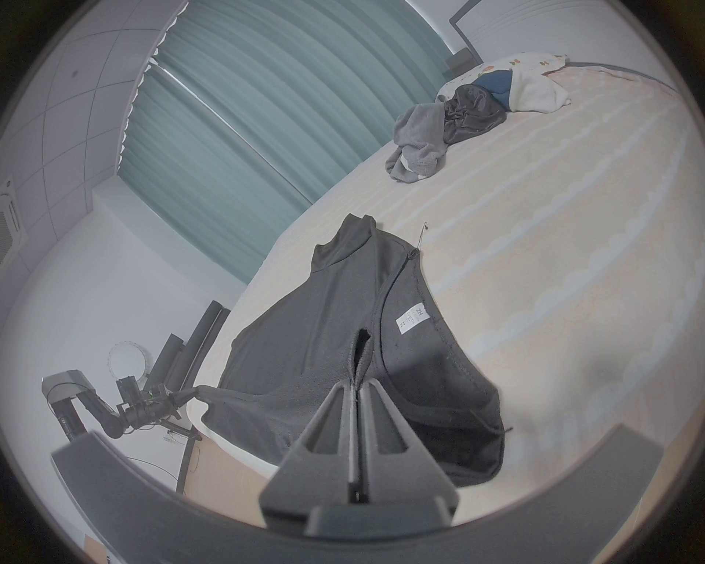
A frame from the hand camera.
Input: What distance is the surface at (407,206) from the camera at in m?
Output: Around 0.3 m
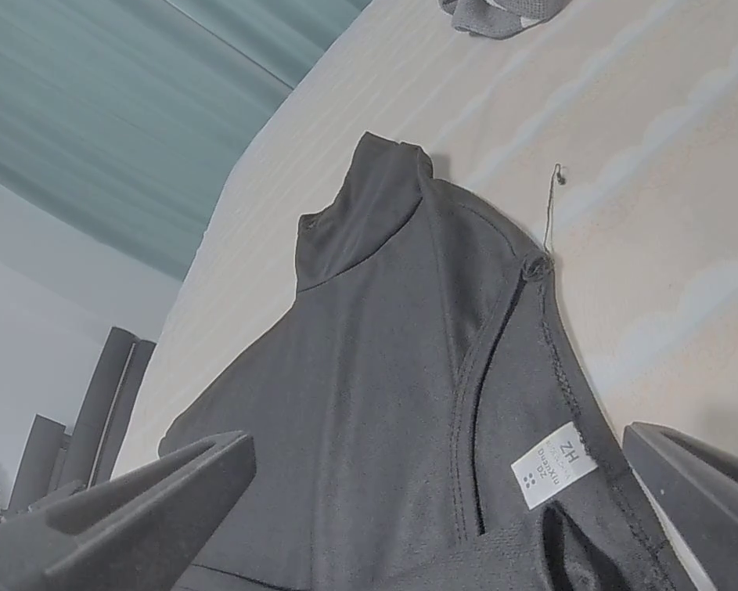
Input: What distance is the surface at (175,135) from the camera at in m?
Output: Around 1.8 m
